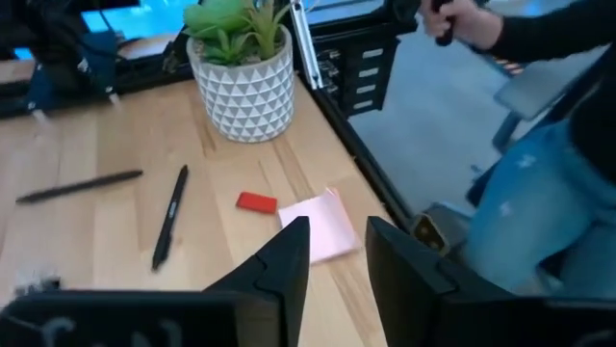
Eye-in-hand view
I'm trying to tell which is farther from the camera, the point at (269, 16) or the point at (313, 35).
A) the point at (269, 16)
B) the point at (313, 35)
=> B) the point at (313, 35)
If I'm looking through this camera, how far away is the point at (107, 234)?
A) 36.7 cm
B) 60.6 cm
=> A) 36.7 cm
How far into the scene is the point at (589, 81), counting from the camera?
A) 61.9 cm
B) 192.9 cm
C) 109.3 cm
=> A) 61.9 cm
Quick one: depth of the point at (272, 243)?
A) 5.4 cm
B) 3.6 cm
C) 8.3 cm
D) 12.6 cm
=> C) 8.3 cm
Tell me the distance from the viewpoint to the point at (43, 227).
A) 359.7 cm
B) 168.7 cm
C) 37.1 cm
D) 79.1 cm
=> C) 37.1 cm
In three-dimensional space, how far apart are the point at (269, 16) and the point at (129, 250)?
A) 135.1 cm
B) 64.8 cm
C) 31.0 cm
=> C) 31.0 cm
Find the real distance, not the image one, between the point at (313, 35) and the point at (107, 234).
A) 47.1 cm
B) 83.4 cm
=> A) 47.1 cm
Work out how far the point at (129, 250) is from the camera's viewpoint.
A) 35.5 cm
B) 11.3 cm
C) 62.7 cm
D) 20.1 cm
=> A) 35.5 cm
